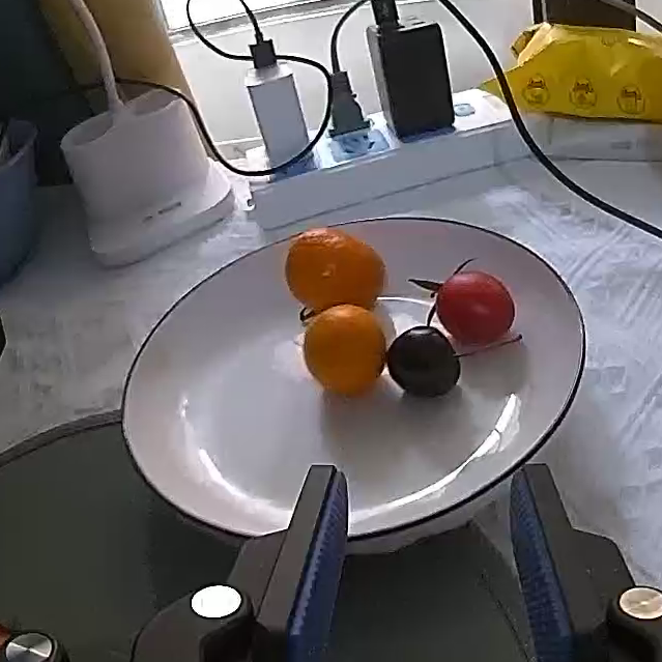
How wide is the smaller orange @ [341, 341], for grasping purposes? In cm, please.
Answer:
3.1
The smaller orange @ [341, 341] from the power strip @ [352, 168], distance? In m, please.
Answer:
0.165
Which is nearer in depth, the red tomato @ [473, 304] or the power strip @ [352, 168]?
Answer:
red tomato
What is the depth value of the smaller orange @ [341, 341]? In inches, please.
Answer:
9.0
